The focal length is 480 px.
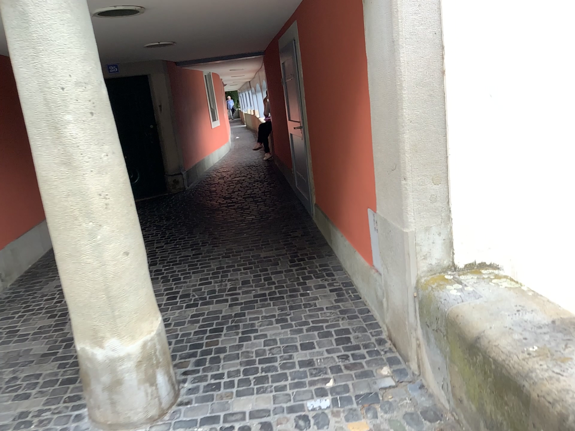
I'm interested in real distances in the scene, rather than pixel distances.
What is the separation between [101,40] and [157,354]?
357cm

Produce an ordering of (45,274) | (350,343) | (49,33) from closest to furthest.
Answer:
(49,33), (350,343), (45,274)

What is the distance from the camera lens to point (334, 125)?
3668 mm

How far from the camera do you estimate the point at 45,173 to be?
216 cm

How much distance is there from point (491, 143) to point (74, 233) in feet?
6.36

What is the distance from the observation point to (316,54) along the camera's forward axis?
13.1 ft

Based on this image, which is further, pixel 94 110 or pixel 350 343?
pixel 350 343

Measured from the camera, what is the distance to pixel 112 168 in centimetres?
216

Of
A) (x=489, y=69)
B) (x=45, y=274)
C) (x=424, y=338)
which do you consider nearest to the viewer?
(x=489, y=69)

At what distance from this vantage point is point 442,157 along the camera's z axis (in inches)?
87.9

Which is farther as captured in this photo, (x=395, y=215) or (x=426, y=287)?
(x=395, y=215)

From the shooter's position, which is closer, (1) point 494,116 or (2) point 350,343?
(1) point 494,116

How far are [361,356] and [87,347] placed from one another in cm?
143

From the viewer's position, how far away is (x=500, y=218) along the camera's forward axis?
2350 mm

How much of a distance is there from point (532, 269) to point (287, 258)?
86.9 inches

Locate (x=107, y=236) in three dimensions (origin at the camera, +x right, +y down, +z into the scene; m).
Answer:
(-0.80, 0.09, 2.19)

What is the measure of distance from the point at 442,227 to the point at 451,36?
2.86 feet

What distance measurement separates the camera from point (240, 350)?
2.87 m

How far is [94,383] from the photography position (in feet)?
7.96

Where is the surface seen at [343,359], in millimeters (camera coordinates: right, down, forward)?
(339, 795, 2654)

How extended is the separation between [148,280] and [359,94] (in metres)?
1.58

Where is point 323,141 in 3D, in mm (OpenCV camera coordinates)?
(360, -654, 4215)

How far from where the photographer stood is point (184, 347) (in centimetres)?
295
